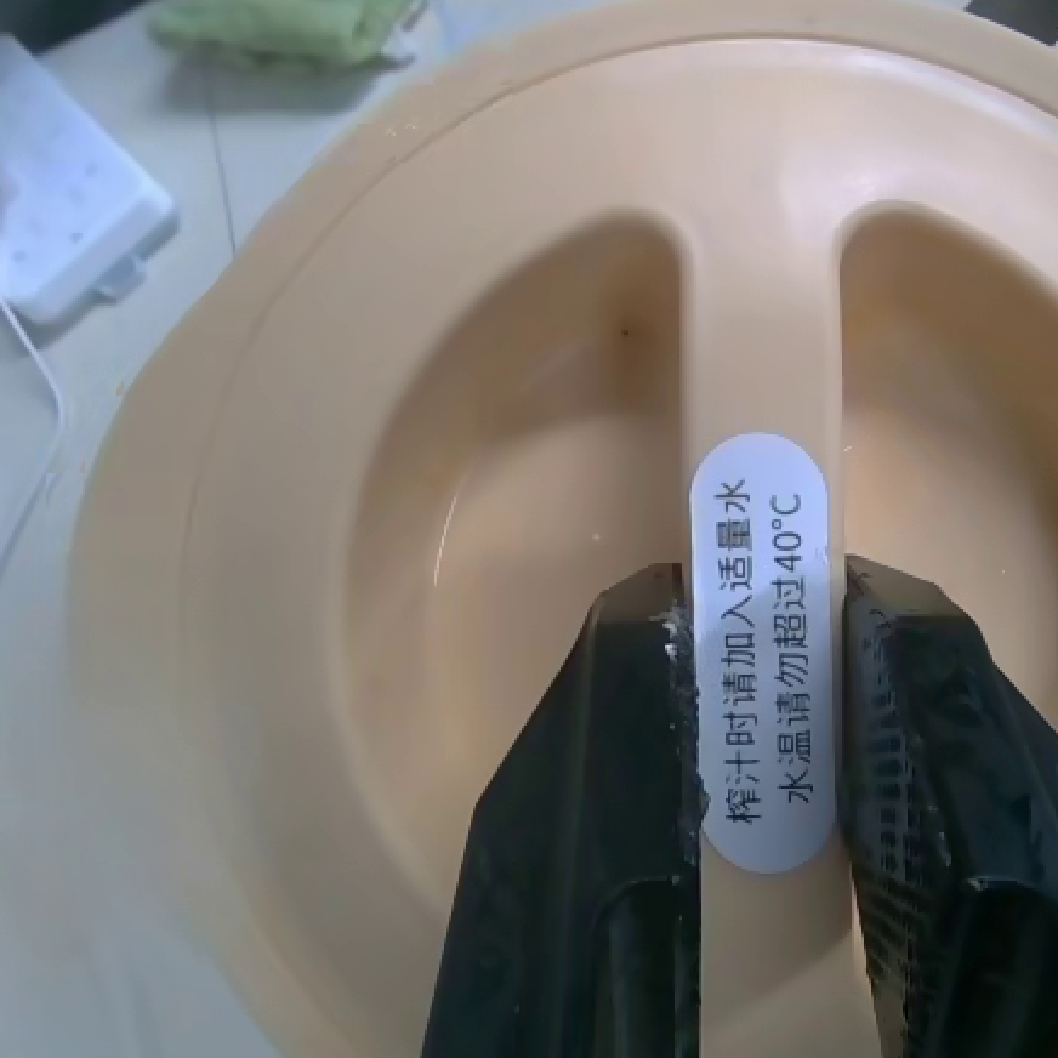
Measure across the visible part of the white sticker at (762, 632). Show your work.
Physical span ~ 4.1 cm
Edge pixels: (756, 435), (771, 871)
Span in the image = sqrt((771 - 756)**2 + (871 - 435)**2) = 436 px
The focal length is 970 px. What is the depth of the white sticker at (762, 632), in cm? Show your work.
Distance from the camera = focal length * physical span / span in the image = 970 * 4.1 / 436 = 9.1 cm
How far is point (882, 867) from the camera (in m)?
0.076
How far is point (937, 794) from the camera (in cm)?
6.5
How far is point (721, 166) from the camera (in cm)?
10.2
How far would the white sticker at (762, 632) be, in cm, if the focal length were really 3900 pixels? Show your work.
Distance from the camera = focal length * physical span / span in the image = 3900 * 4.1 / 436 = 36.7 cm
